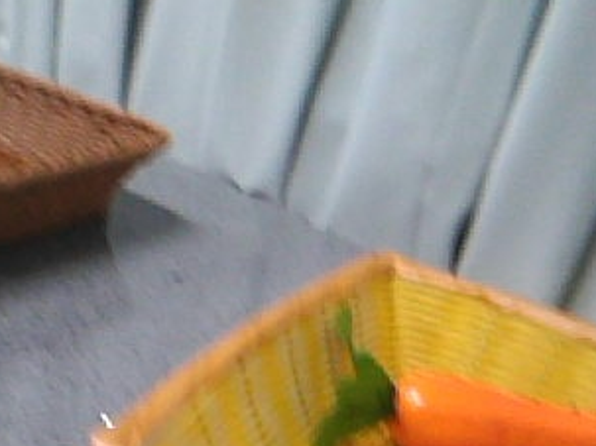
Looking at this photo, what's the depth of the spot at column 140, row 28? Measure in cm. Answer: 85.9 centimeters
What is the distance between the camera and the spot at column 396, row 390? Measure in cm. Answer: 46.2 centimeters
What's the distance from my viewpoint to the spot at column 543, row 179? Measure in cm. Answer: 67.0 centimeters
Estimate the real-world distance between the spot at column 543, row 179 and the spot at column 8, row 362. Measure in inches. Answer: 15.0 inches
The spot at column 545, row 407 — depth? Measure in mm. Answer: 470 millimeters
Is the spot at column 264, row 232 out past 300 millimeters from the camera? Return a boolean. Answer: True
